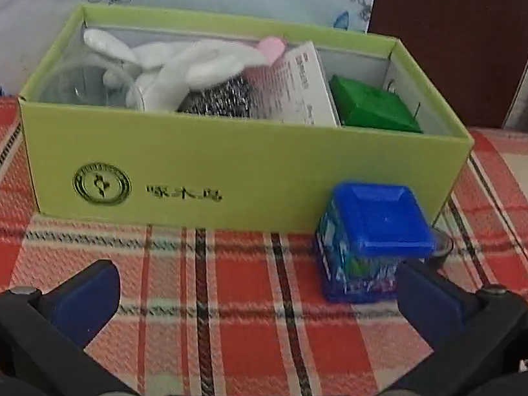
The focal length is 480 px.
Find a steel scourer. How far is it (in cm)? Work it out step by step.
Pixel: (219, 99)
Opposite edges: (188, 94), (250, 97)
Size in pixels = √((250 - 188)² + (97 - 94)²) = 62 px
Real size ≈ 3.9 cm
Distance = focal length × real size / size in pixels = 480 × 3.9 / 62 = 30.2 cm
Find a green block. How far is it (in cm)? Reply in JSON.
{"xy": [374, 102], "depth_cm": 35.8}
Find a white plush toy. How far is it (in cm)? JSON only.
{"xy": [174, 70], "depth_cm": 30.0}
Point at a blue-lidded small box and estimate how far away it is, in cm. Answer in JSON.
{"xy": [371, 241], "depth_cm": 25.1}
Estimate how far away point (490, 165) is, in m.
0.428
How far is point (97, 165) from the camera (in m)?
0.271
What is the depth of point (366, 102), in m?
0.352
